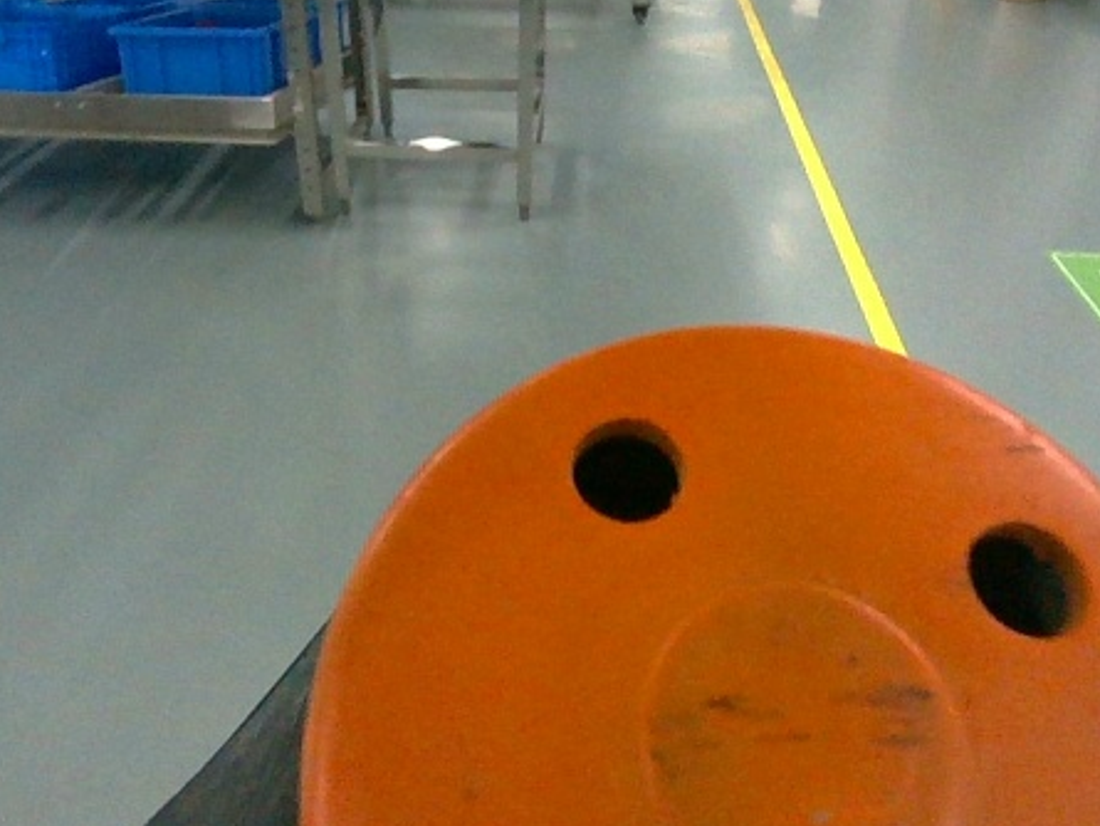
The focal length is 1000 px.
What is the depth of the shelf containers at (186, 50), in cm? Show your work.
Real size ≈ 35.4 cm
Edges: (121, 56), (281, 43)
Size in the image = sqrt((281 - 121)^2 + (56 - 43)^2) = 161 px
Distance = focal length * real size / size in the image = 1000 * 35.4 / 161 = 219.9 cm
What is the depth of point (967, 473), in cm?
8.3
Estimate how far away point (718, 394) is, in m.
0.089
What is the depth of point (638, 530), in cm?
8.2
